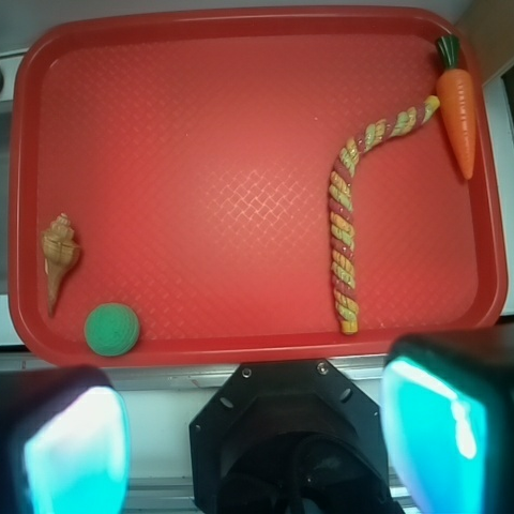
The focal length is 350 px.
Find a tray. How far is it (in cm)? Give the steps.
Pixel: (255, 348)
Edges: (9, 199), (493, 170)
Apparent size = √((493 − 9)² + (199 − 170)²) = 485 px
Actual size ≈ 39.8 cm
Distance from the camera = focal length × actual size / apparent size = 350 × 39.8 / 485 = 28.7 cm
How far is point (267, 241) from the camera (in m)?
0.287
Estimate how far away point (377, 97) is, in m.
0.298
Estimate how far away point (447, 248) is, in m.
0.287
